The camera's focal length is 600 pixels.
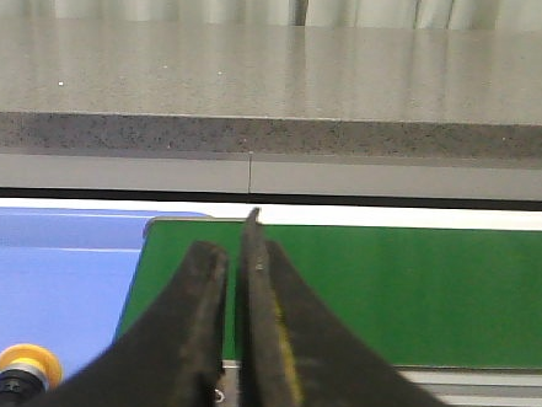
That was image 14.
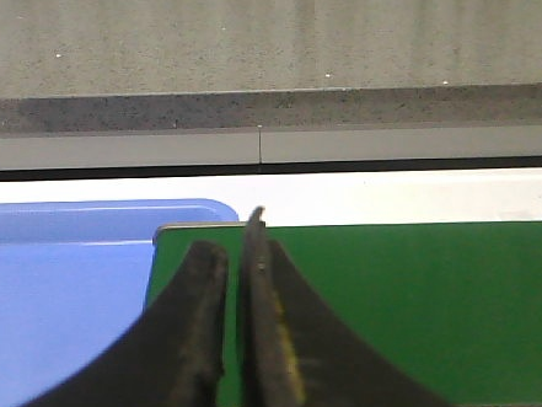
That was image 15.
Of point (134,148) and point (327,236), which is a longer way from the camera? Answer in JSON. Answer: {"result": "point (134,148)"}
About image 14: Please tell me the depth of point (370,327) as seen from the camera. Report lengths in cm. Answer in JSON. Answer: {"result_cm": 34.5}
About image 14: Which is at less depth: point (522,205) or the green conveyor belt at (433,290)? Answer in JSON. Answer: {"result": "green conveyor belt at (433,290)"}
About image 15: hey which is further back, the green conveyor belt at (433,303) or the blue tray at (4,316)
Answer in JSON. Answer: {"result": "blue tray"}
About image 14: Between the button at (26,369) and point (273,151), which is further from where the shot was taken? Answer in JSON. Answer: {"result": "point (273,151)"}
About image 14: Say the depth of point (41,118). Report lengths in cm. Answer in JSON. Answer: {"result_cm": 59.2}
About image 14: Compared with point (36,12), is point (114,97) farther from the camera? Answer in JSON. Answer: {"result": false}
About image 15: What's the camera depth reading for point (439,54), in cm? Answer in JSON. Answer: {"result_cm": 65.3}
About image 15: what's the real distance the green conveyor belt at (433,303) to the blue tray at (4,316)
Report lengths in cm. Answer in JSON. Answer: {"result_cm": 30.8}
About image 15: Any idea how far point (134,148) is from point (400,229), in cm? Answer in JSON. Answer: {"result_cm": 29.6}
